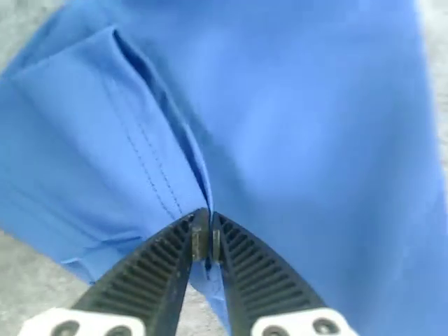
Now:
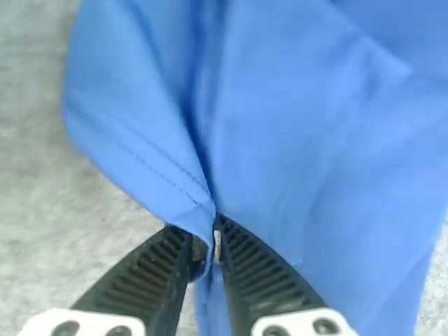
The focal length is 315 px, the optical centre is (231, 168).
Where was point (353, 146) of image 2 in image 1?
[285, 133]
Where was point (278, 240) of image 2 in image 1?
hidden
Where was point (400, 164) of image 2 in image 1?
[343, 130]
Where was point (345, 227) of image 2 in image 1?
[316, 210]
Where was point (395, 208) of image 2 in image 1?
[361, 174]
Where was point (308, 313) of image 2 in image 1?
on the gripper
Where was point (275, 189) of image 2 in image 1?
[230, 200]
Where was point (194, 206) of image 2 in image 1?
hidden
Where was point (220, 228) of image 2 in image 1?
on the gripper
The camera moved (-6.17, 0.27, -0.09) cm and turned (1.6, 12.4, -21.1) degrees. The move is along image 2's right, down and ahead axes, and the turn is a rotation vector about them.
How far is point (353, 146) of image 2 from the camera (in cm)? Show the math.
Match in image 1: (285, 133)
Lens distortion: small
With the camera's turn undone = (285, 133) rotated by (-1.6, -12.4, 21.1) degrees = (225, 151)
Shift in x = 225 - 353 = -128 px
Pixels from centre = 225 - 231 = -6 px
Depth = (focal length × move right - pixels from centre × move ahead) / shift = (315 × (-6.17) - (-6) × (-0.09)) / (-128) = (-1943.55 - 0.54) / (-128) = -1944.09 / (-128) = 15.2 cm
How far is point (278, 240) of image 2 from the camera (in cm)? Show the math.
Match in image 1: hidden, so can't triangulate
Estimated depth ≈ 16.2 cm
